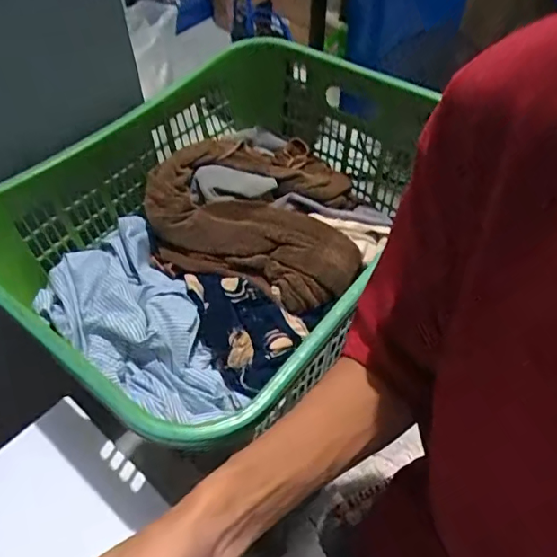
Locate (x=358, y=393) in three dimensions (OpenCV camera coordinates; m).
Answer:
(0.062, 0.089, 0.389)

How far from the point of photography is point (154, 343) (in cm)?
57.5

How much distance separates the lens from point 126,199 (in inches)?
29.92

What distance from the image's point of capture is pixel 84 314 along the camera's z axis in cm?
62.0

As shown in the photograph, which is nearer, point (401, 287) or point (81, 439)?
point (401, 287)

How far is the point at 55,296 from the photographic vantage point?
63.7cm

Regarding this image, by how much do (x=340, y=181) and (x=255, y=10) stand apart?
52.28 inches

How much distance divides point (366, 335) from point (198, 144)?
48.5cm

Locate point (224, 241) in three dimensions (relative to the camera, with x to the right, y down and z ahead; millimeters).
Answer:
(-73, -50, 669)

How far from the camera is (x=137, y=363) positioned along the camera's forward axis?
58.6cm

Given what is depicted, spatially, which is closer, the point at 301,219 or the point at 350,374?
the point at 350,374

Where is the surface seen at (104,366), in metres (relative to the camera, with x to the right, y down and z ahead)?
(-0.203, 0.103, 0.583)

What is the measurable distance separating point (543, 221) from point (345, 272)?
0.41 meters

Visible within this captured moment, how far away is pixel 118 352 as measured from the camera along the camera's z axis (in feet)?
1.91

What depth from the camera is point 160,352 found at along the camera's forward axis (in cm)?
58.0

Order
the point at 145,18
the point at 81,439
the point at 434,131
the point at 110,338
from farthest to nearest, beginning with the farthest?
1. the point at 145,18
2. the point at 110,338
3. the point at 81,439
4. the point at 434,131

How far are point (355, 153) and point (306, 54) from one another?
0.17m

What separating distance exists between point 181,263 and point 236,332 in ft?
0.43

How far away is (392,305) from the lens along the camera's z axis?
14.74 inches

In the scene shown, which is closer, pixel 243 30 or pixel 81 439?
pixel 81 439

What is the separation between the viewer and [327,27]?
158.7 cm

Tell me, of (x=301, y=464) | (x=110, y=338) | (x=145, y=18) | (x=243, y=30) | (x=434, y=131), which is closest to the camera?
(x=434, y=131)

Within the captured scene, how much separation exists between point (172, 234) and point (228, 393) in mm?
231
